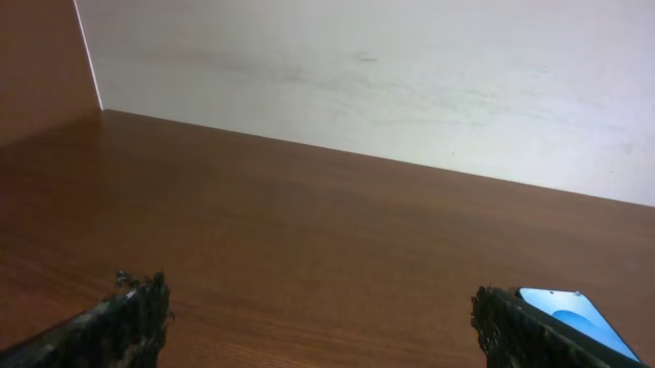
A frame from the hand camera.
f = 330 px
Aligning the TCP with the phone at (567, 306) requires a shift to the right.
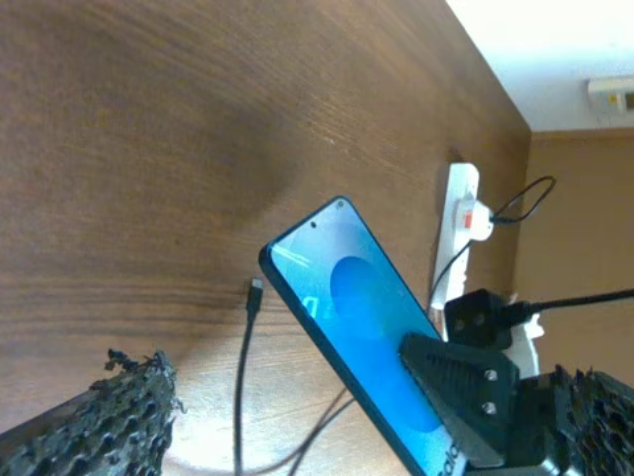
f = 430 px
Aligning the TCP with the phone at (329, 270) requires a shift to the left.
